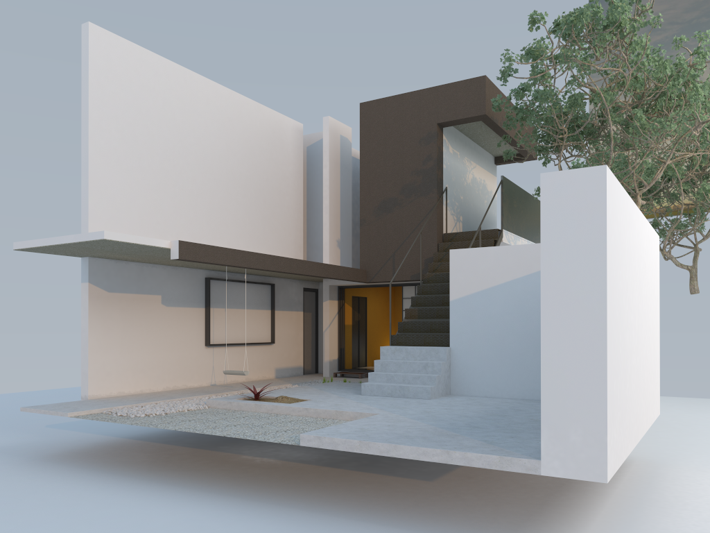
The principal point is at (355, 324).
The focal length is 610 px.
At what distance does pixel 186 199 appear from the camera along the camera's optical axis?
36.4ft

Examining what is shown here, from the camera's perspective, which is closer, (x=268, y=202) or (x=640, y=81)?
(x=640, y=81)

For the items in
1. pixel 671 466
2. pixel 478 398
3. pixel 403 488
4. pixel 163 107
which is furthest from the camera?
pixel 163 107

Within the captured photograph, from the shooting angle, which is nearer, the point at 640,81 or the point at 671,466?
the point at 671,466

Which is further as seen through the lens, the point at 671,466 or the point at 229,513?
the point at 671,466

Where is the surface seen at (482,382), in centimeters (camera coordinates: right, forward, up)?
(191, 921, -87)

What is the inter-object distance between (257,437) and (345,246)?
8365 mm

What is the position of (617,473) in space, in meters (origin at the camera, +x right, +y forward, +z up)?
(3.22, 7.51, -1.83)

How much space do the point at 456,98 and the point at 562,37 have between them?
3.61 metres

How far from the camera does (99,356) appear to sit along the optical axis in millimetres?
9542

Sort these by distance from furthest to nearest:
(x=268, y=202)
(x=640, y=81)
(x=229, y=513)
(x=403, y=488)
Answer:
(x=268, y=202), (x=640, y=81), (x=403, y=488), (x=229, y=513)

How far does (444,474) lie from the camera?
7482 millimetres

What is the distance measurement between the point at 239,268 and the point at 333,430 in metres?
5.88

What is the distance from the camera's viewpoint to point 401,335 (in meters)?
10.1

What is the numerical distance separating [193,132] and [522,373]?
7.25m

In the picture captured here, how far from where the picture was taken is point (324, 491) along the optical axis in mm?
6725

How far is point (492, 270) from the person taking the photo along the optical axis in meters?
9.14

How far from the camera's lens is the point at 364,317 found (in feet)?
49.0

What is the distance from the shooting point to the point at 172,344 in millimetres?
10815

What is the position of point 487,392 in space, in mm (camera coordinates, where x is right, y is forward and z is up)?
(1987, 9162, -1017)

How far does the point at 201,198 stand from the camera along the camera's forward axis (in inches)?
449

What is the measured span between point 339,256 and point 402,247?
2.11 meters

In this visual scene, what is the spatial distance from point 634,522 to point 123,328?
25.7 ft
